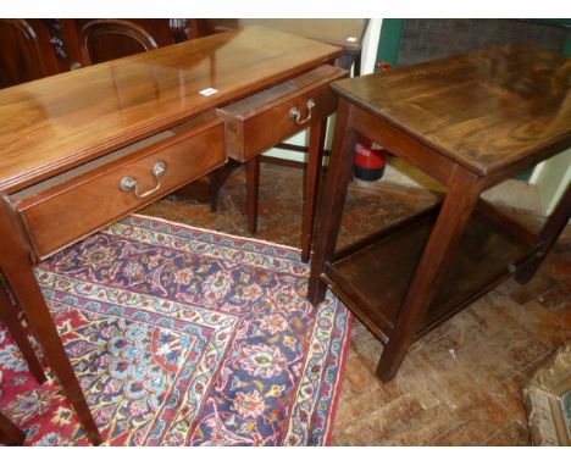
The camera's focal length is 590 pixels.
how far is it the spot at pixel (105, 317) to the table drawer located at (116, 186)
Tell me briefly. Answer: About 0.69 metres apart.
Can you tell me which is farther away, the table drawer located at (116, 186) or the lower shelf of table located at (400, 260)? Tell me briefly. Answer: The lower shelf of table is the more distant one.
How far does the camera sit from the spot at pixel (105, 317)? Tell me briefly. Answer: It's roughly 1.71 metres from the lens.
am i right that the brass drop handle located at (134, 184) is further from camera than the spot at pixel (290, 332)
Write 1 for yes and 0 for no. Answer: 0
So which is further, the spot at pixel (537, 211) or the tapered table leg located at (431, 270)? Tell me briefly. Answer: the spot at pixel (537, 211)
So how far away from us is the spot at pixel (392, 170) in this picture? Tell me briefly. Answer: Close to 2.48 metres.
If you stretched a string from the spot at pixel (290, 332) straight to the tapered table leg located at (431, 270), how long would it be? Tell me briefly. Answer: Roughly 0.54 metres.
